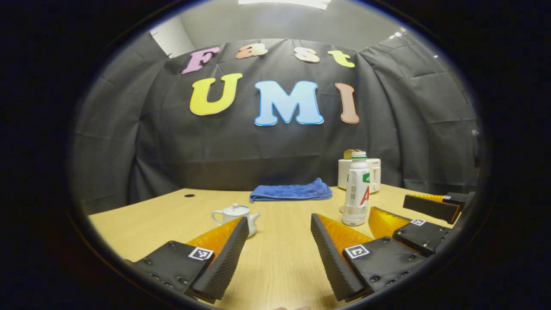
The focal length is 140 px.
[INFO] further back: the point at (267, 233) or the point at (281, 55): point at (281, 55)
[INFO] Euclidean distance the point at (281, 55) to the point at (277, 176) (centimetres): 97
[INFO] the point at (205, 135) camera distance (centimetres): 72
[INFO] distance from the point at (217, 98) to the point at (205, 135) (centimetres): 28
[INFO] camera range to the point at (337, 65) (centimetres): 74
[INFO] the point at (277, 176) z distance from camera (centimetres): 73
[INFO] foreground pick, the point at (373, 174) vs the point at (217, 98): point at (373, 174)
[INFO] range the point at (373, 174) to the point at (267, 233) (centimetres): 48
